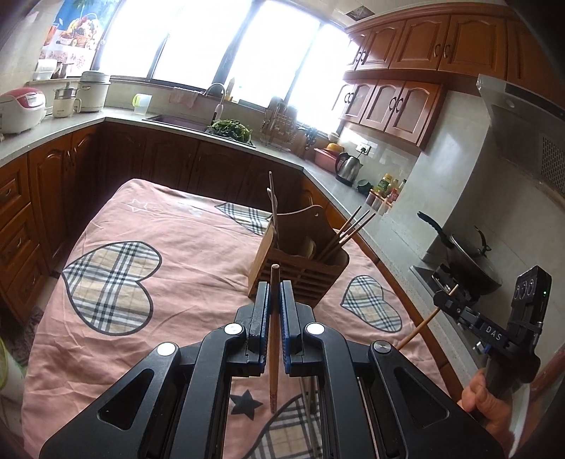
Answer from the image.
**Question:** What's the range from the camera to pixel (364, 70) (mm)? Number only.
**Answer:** 1157

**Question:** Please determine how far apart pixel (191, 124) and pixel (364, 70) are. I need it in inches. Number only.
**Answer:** 54.2

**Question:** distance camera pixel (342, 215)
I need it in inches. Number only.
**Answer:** 38.3

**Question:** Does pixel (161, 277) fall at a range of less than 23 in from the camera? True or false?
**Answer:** True

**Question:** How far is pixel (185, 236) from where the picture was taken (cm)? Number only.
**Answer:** 45.0

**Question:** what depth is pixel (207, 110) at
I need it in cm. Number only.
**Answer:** 153.4

